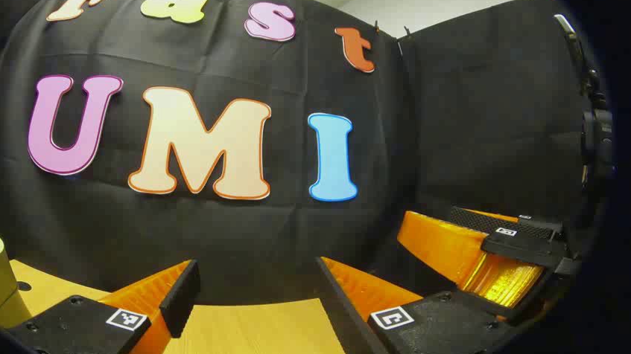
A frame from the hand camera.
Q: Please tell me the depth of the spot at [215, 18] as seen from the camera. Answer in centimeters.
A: 53.1
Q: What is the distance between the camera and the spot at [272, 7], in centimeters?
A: 65.1
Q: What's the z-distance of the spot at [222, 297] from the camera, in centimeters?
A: 49.7
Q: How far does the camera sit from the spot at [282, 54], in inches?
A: 25.4
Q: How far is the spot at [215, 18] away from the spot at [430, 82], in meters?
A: 0.872
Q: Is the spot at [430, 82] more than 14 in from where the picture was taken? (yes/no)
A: Yes
